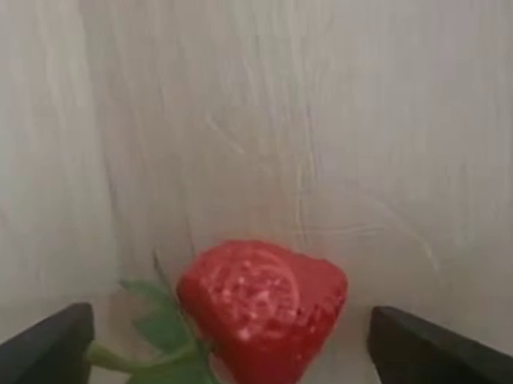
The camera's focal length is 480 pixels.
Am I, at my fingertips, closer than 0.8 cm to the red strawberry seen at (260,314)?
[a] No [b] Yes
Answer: a
